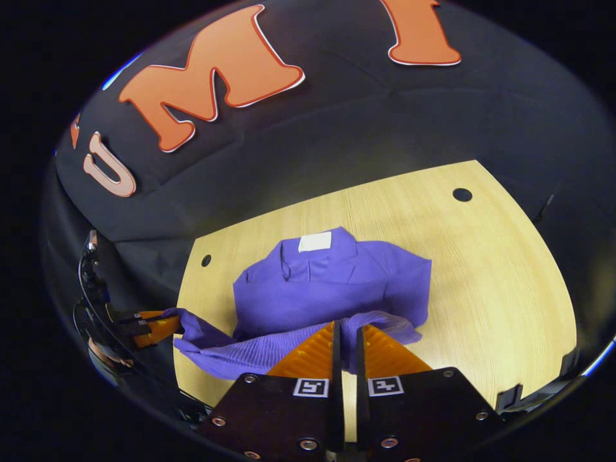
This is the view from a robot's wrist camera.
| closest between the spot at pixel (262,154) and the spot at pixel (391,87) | spot at pixel (391,87) |
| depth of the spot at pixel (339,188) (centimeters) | 59.2 |
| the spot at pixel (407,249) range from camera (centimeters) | 40.2 |
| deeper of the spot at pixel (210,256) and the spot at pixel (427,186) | spot at pixel (210,256) |
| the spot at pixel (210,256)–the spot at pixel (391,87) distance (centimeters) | 76.5 |
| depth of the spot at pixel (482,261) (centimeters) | 30.2 |
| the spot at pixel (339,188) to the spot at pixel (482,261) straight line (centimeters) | 44.0 |
